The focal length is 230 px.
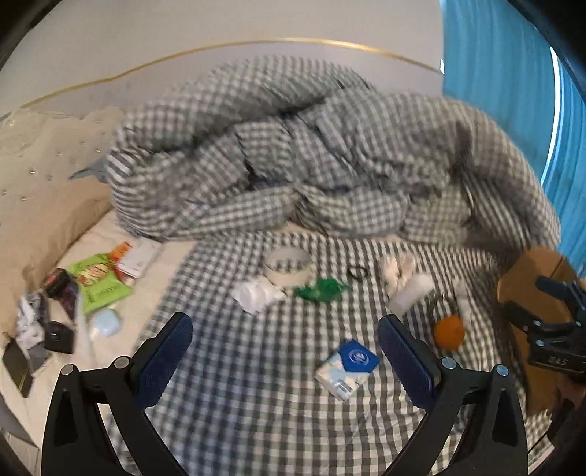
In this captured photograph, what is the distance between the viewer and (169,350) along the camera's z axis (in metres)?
0.08

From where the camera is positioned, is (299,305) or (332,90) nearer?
(299,305)

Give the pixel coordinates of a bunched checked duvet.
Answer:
(312,154)

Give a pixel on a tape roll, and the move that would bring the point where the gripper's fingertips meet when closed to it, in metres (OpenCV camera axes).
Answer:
(287, 263), offset (0.005, -0.011, 0.296)

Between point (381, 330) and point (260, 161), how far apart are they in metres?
0.43

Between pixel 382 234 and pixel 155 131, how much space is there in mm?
494

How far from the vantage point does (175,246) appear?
1.521 feet

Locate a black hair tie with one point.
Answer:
(357, 272)

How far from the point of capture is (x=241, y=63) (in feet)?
1.02

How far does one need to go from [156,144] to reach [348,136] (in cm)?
35.0

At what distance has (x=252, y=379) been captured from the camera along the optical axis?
0.26m

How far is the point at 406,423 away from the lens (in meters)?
0.19

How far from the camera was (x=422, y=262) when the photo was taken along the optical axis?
0.42m

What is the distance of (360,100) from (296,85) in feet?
0.43

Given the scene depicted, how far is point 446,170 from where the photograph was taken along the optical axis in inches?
14.95

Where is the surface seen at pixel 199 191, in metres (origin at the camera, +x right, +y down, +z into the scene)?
(-0.171, -0.120, 0.422)

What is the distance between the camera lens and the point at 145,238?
17.80 inches

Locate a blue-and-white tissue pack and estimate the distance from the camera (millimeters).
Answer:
(346,368), 244 millimeters

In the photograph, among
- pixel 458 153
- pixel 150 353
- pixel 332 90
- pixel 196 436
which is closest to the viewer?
pixel 150 353

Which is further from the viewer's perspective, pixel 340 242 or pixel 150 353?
pixel 340 242

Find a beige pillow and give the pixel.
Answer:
(40, 204)

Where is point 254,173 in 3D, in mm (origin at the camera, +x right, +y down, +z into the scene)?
(-67, -173, 480)

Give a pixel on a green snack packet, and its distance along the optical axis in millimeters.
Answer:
(96, 282), 307 millimeters
